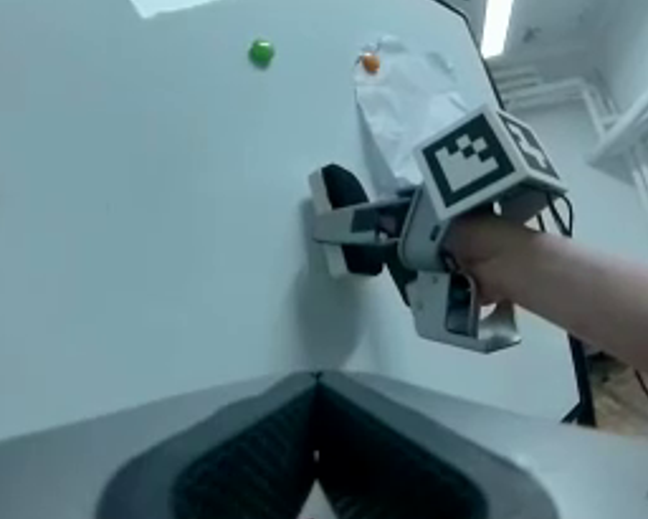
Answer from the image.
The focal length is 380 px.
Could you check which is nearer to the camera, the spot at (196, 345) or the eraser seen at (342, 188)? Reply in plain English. Between the spot at (196, 345) and the eraser seen at (342, 188), the one that comes first in depth is the spot at (196, 345).
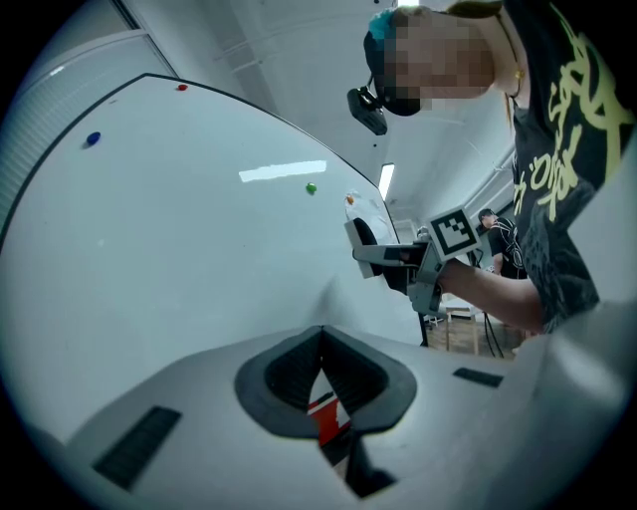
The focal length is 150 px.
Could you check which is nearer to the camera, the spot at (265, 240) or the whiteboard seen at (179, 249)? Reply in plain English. Between the spot at (265, 240) and the whiteboard seen at (179, 249), the one that comes first in depth is the whiteboard seen at (179, 249).
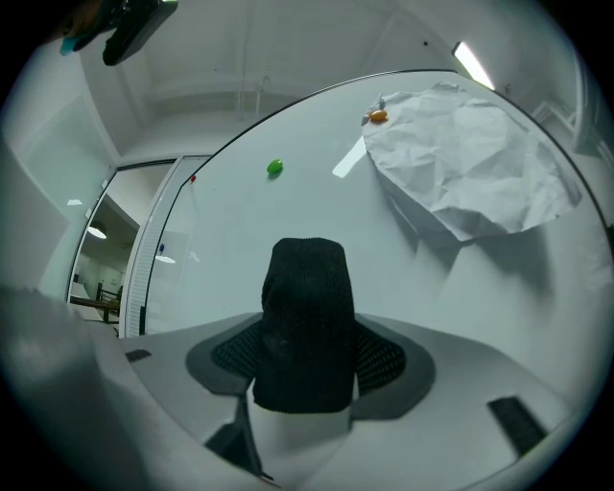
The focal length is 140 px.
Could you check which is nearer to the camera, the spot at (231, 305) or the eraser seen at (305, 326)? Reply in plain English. Between the spot at (231, 305) and the eraser seen at (305, 326), the one that comes first in depth is the eraser seen at (305, 326).
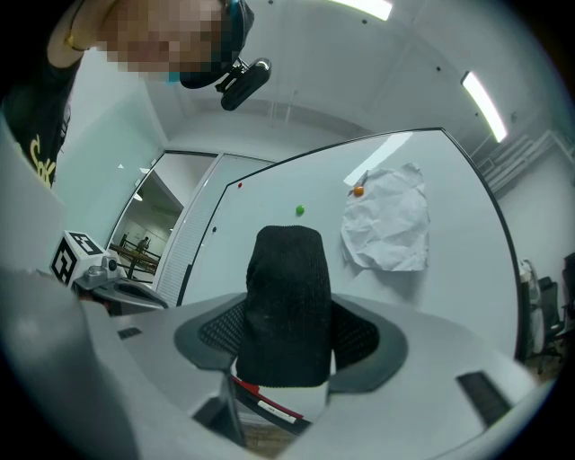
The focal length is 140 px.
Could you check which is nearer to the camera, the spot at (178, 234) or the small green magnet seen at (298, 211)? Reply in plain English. Between the spot at (178, 234) and the small green magnet seen at (298, 211), the one that comes first in depth is the small green magnet seen at (298, 211).
